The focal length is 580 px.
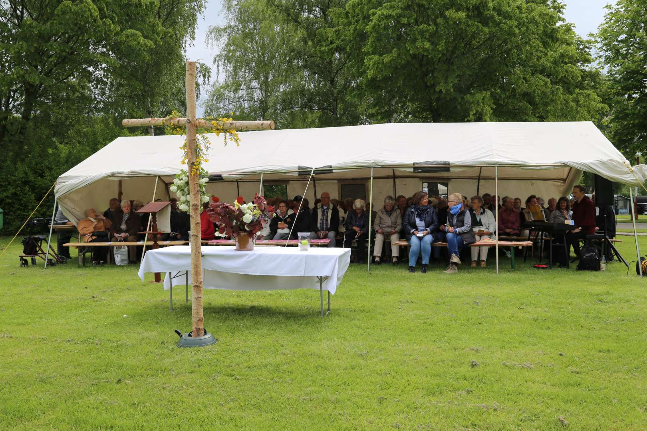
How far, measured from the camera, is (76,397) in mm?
3809

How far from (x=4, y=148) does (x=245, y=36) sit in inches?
422

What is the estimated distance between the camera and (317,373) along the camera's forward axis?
4.21 metres

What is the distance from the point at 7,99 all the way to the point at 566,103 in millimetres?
18845

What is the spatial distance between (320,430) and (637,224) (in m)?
26.5

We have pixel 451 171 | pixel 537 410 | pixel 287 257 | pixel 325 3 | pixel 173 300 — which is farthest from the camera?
pixel 325 3

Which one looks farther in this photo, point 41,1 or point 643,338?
point 41,1

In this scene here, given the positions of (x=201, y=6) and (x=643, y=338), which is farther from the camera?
(x=201, y=6)

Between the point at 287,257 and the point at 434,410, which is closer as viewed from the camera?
the point at 434,410

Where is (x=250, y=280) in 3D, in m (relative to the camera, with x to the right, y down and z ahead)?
(-0.79, 0.70, 6.25)

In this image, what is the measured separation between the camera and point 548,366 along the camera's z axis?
14.1ft

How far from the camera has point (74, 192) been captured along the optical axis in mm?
11977

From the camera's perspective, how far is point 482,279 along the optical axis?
849 centimetres

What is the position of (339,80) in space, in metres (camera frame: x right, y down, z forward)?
(0.65, -5.58, 24.06)

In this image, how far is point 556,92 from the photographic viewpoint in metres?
18.3

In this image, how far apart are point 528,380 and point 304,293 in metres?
3.89

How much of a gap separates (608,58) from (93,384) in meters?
23.5

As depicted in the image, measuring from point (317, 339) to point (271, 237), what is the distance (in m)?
6.46

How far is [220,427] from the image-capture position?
330 centimetres

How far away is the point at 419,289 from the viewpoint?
301 inches

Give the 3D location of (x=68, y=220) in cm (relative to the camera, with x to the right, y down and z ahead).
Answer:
(-546, 10, 1248)

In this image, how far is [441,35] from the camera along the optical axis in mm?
17438

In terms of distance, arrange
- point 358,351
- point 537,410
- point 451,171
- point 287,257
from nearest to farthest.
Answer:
point 537,410 < point 358,351 < point 287,257 < point 451,171
